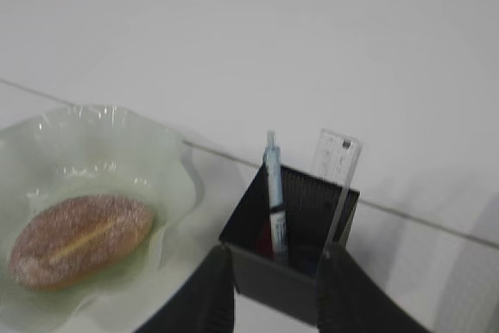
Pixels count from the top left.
(1) Tell me the along-axis distance from the gripper's tips to the pen holder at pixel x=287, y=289. Measure in centimetres. Round it. Don't use digits.
Solution: Thirteen centimetres.
(2) how much distance between gripper fingers and the blue pen
Measure in centimetres. Round it. Don't use digits.
Solution: Seventeen centimetres.
(3) alignment move for the pen holder in centimetres? Round it. Don't use digits.
Solution: Right by one centimetre, then down by twelve centimetres.
